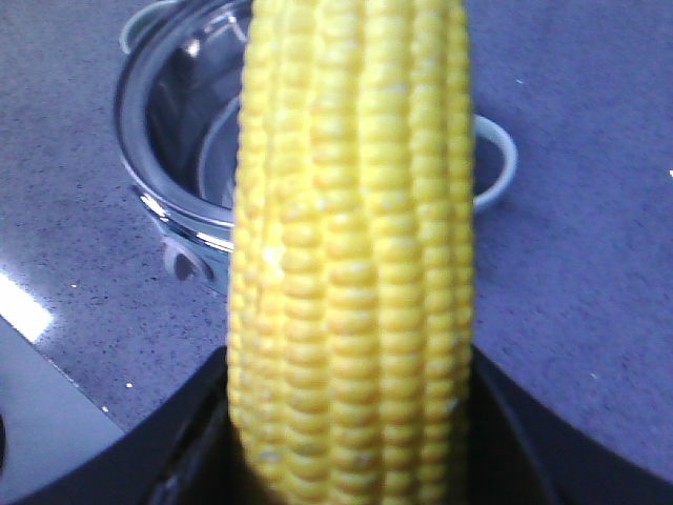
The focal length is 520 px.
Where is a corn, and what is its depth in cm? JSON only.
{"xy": [351, 295], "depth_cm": 8.0}
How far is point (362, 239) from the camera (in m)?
0.08
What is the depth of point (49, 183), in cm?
50.2
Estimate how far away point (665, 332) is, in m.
0.36
